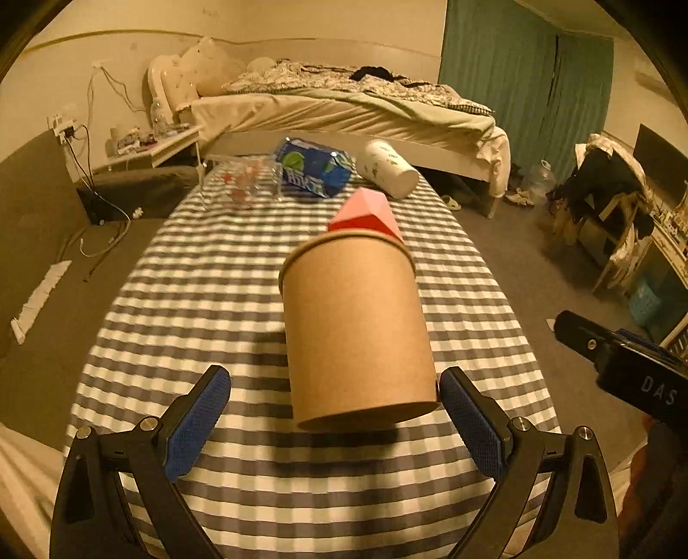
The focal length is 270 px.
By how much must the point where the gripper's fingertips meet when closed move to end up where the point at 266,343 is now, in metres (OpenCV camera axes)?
(-0.048, 0.000, 0.052)

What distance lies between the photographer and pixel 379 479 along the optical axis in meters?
0.12

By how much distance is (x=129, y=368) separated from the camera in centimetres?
15.1

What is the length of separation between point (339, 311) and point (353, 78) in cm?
190.8

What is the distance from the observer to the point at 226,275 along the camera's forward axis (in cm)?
22.6

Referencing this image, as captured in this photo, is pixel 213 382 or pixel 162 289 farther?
pixel 162 289

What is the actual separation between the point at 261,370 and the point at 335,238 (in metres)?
0.10

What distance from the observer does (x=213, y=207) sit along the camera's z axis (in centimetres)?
31.1

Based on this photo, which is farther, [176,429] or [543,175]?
[543,175]

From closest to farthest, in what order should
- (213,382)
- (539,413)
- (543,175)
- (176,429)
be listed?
(176,429), (213,382), (539,413), (543,175)

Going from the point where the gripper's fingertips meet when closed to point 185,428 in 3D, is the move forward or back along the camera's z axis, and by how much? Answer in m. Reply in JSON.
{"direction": "back", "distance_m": 0.062}

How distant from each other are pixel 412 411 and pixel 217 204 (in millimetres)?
332

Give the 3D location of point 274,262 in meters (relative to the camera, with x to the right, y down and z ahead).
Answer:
(-0.056, -0.031, 0.244)

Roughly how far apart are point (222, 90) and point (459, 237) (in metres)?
1.62

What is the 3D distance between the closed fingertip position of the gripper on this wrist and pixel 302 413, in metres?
0.04

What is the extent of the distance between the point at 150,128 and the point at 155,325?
157.4 centimetres

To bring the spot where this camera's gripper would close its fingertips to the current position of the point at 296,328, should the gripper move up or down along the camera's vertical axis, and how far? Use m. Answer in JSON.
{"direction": "up", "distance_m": 0.020}

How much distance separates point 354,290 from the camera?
11.2 cm

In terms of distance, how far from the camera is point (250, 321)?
195 millimetres

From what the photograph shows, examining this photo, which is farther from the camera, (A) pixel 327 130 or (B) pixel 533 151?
(B) pixel 533 151

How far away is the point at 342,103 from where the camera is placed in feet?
3.55

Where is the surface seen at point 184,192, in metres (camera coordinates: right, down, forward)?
(-0.439, -0.299, 0.646)

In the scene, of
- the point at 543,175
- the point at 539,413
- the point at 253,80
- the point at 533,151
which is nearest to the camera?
the point at 539,413

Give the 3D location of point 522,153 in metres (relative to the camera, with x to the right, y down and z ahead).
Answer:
(2.405, -1.800, 2.376)

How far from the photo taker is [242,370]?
0.546 feet

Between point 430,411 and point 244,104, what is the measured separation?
1523 mm

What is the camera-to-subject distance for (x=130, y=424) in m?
0.12
